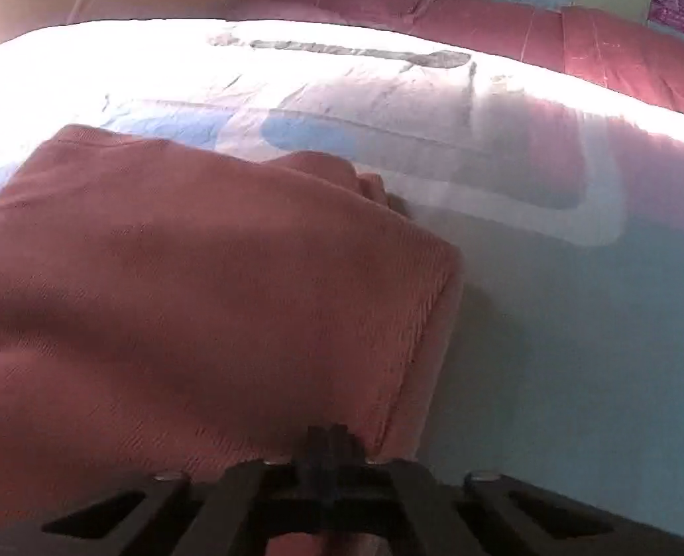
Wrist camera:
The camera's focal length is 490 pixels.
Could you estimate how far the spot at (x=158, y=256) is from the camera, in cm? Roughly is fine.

17 centimeters

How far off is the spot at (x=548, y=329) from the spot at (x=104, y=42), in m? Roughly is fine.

0.57 meters

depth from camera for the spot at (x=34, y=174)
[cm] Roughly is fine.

21 centimeters

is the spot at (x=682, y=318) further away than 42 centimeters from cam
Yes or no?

no

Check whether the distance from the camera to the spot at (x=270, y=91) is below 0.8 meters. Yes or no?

yes

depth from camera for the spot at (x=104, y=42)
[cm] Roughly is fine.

50 centimeters

